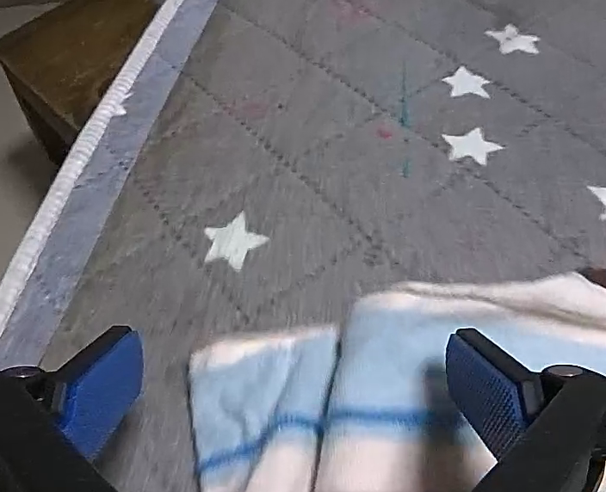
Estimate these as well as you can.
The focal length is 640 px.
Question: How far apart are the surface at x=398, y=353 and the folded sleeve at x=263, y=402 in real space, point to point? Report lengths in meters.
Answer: 0.042 m.

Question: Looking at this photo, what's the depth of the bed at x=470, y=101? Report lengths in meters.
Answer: 0.288 m.

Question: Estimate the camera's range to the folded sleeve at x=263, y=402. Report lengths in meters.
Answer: 0.184 m.

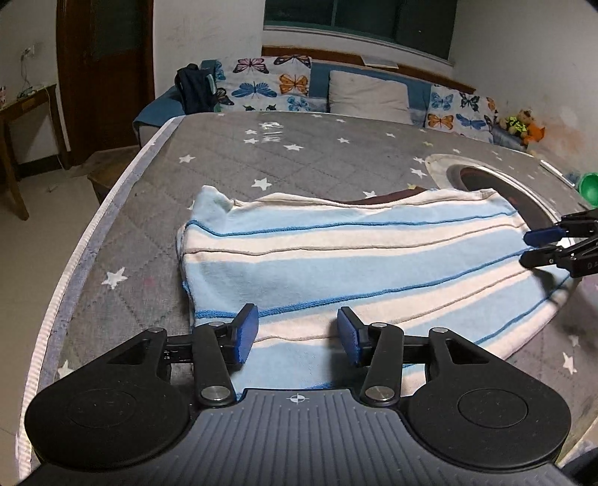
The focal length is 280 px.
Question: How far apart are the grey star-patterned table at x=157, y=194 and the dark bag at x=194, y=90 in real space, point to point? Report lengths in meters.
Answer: 1.113 m.

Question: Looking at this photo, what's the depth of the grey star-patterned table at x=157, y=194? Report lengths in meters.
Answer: 0.282 m.

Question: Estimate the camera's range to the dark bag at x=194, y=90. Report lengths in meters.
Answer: 1.105 m.

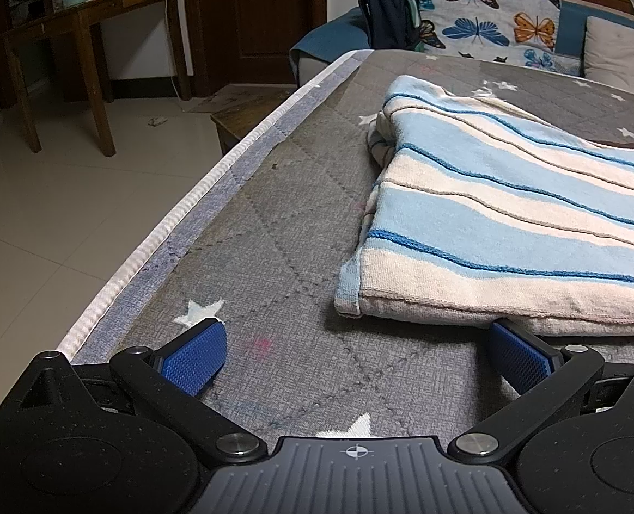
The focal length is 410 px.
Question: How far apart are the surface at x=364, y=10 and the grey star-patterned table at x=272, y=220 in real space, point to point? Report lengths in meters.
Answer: 1.208 m.

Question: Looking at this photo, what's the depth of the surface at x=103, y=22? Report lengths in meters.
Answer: 2.136 m.

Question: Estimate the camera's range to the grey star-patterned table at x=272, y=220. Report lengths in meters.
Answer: 0.225 m.

